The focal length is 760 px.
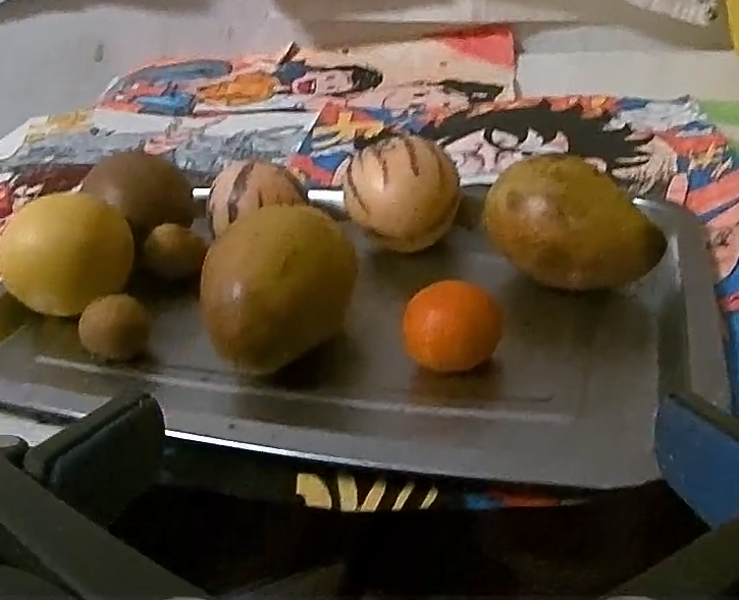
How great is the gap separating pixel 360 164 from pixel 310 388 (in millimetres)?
117

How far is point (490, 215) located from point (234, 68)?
18.07 inches

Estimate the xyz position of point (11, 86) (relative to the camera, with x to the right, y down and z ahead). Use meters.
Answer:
(-0.412, -0.233, 0.778)

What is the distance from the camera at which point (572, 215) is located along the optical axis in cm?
28.1

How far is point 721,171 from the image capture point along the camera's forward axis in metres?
0.37

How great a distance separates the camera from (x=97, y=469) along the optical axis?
10.2 cm

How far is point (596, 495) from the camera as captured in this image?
0.20 m

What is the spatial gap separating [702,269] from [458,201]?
0.383 feet

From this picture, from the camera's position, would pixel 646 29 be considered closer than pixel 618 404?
No

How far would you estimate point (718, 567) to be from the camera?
2.42 inches

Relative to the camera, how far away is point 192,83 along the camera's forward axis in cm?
65.6

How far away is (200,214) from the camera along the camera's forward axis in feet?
1.30

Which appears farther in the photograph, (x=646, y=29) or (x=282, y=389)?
(x=646, y=29)

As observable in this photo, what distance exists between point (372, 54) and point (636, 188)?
35.3cm

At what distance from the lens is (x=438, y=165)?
13.29 inches

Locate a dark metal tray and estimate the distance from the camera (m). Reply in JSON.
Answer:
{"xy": [565, 379], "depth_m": 0.260}

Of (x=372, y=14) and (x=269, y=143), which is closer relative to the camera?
(x=269, y=143)

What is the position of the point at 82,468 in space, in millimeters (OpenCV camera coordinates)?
(-40, 24, 99)
